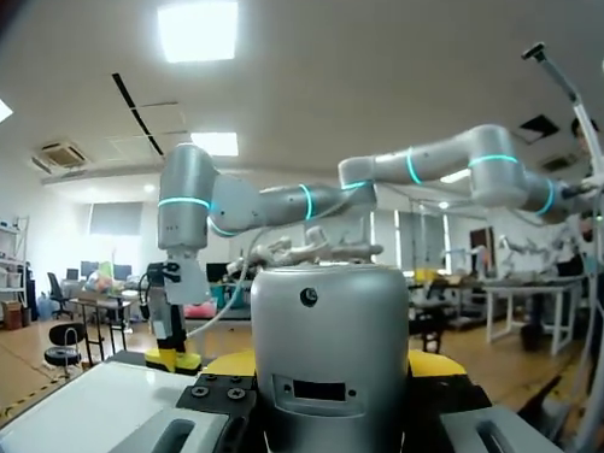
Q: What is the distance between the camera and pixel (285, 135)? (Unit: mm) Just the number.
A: 3049
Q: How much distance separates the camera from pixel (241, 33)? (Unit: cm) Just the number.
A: 146.1
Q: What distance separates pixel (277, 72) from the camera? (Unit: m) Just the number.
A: 1.947
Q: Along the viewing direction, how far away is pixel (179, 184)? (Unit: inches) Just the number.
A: 16.0
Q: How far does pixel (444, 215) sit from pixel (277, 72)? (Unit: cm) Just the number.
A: 433.7
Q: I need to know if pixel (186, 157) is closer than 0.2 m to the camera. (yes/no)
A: No
